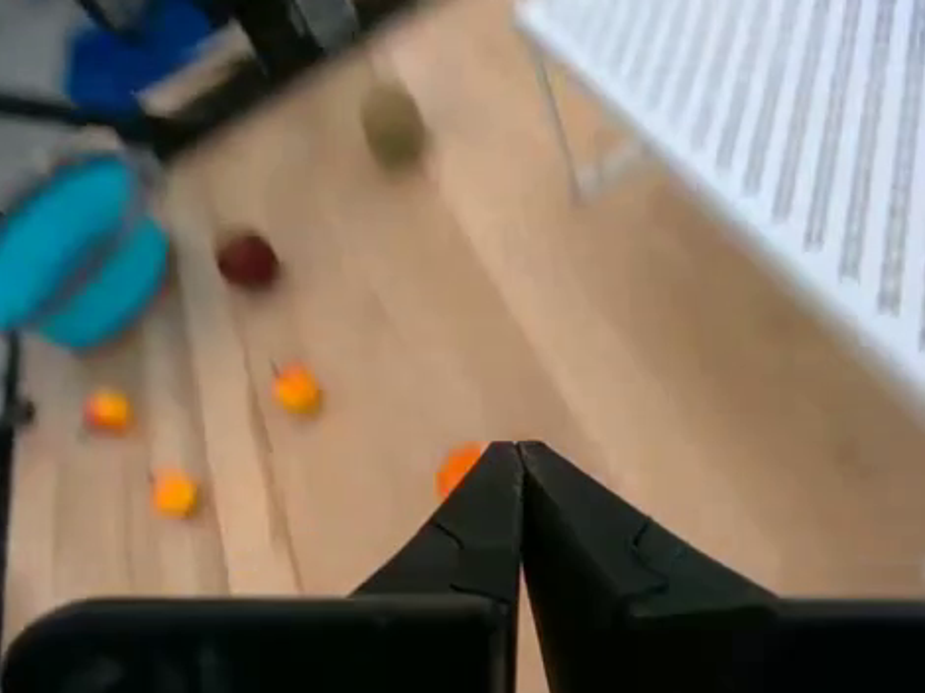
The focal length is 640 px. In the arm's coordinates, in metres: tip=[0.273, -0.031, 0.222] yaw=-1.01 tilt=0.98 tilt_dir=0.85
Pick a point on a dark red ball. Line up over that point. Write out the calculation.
Dark red ball: at (245, 256)
Where the gripper would land: (669, 642)
Gap right in the image ≈ -0.261 m
Gap up in the image ≈ 0.282 m
Image right, in the arm's axes = (cos(yaw), sin(yaw)) = (cos(-1.01), sin(-1.01)) = (0.532, -0.847)
Image up, in the arm's axes = (-sin(yaw), cos(yaw)) = (0.847, 0.532)
Move = gap right · image right + gap up · image up = -0.261 · (0.532, -0.847) + 0.282 · (0.847, 0.532) = (0.100, 0.371) m
Goal = tip + move = (0.273, -0.031) + (0.100, 0.371) = (0.373, 0.340) m
Length of the move = √(0.100² + 0.371²) = 0.384 m
Already lined up (within 0.02 m)? 0.384 ≥ 0.02, so no
